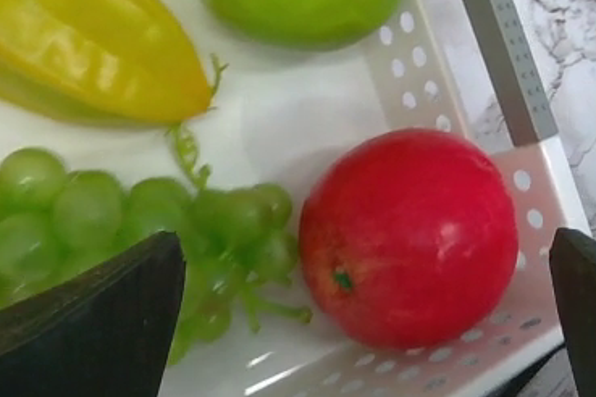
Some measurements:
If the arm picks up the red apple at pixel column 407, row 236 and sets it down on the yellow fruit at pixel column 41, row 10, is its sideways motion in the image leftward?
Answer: yes
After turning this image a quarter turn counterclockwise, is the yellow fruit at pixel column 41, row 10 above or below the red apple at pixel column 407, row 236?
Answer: below
